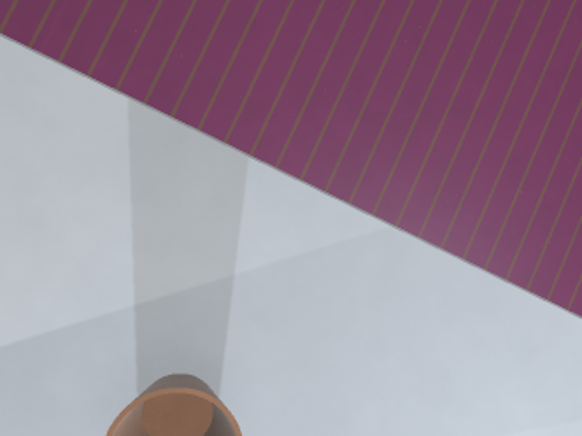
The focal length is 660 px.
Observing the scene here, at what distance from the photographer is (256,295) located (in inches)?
18.68

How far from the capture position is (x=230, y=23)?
1.312 metres

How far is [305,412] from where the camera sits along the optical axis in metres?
0.476

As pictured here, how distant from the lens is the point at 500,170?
138.2 centimetres

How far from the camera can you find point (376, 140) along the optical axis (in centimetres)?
134.5

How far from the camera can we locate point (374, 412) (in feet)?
1.586

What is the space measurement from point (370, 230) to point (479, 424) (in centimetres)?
17.4

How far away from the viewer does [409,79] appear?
4.461 feet

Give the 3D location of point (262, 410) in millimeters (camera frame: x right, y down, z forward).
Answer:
(-20, 138, 472)

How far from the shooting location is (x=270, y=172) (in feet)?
1.572

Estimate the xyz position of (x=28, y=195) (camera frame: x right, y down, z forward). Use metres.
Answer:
(-0.171, -0.015, 0.456)

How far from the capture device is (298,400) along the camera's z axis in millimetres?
476

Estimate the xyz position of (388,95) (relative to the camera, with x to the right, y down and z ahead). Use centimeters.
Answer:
(20.1, -25.1, 135.2)
